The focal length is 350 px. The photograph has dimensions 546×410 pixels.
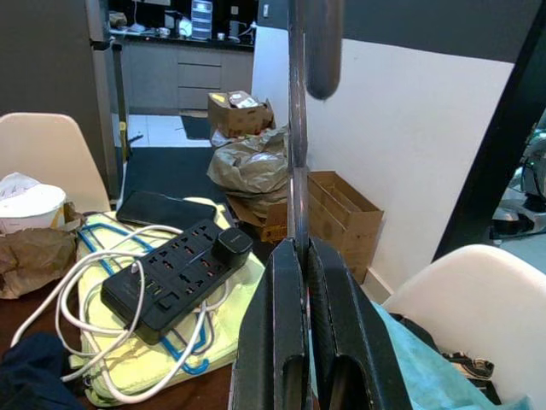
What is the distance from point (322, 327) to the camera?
7.4 centimetres

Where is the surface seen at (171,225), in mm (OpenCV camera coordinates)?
(-174, 40, 598)

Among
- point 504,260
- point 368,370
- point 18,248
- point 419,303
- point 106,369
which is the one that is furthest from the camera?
point 419,303

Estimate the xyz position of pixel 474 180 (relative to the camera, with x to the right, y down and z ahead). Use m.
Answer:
(0.641, -0.070, 1.081)

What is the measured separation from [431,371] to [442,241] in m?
0.777

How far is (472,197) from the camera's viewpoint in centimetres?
111.4

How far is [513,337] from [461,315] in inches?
3.50

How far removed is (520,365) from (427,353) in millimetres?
126

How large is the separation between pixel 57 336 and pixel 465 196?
3.776ft

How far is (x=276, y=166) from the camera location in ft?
5.854

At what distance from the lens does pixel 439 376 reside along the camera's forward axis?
0.532m

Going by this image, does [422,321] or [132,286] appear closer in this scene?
[132,286]

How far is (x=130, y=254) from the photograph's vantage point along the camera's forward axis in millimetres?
512

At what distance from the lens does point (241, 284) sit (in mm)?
510

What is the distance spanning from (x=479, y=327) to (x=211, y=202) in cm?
53.2

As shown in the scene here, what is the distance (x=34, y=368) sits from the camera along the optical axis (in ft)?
1.130

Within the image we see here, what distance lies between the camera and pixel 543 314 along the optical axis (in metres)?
0.509

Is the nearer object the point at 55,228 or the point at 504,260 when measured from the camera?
the point at 55,228

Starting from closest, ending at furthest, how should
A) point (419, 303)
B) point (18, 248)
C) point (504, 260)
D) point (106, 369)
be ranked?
point (106, 369), point (18, 248), point (504, 260), point (419, 303)

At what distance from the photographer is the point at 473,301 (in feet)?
1.982

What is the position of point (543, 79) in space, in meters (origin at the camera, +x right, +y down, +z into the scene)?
(0.750, -0.342, 0.948)

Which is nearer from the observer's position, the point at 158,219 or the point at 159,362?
the point at 159,362

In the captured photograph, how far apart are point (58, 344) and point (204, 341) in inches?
6.23
